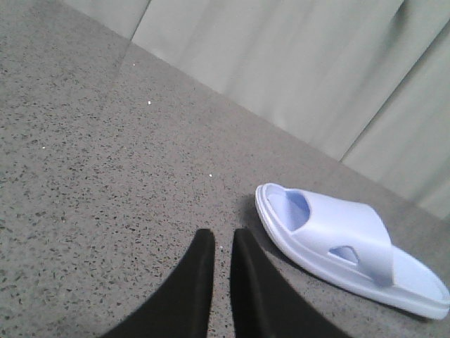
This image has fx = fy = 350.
Counting only the direction the gripper points, the slipper @ (336,239) is ahead of the jaw tips by 16.2 centimeters.
The arm's lateral step to align the jaws with the slipper @ (336,239) is 10.0 centimeters to the right.
